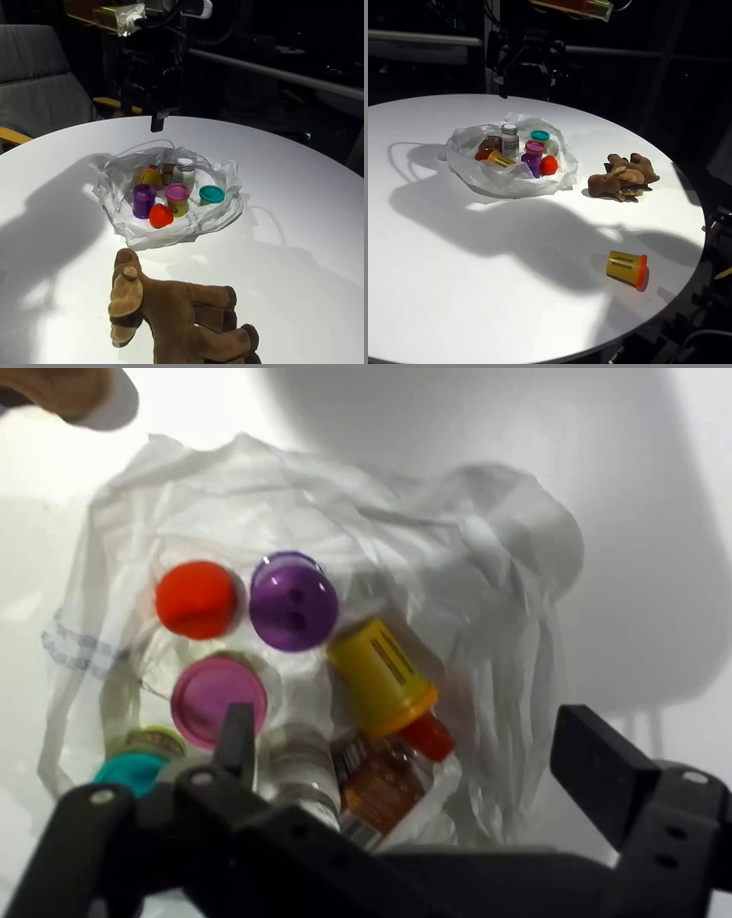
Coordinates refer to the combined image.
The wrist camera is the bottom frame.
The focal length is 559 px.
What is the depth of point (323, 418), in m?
0.31
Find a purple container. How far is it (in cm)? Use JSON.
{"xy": [294, 606], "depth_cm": 27.8}
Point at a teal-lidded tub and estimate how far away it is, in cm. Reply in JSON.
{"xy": [133, 773], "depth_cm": 29.8}
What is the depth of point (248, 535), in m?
0.31
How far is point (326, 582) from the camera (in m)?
0.28
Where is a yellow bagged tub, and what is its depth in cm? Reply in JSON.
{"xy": [383, 673], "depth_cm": 30.6}
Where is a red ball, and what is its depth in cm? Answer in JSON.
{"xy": [195, 600], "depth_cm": 29.8}
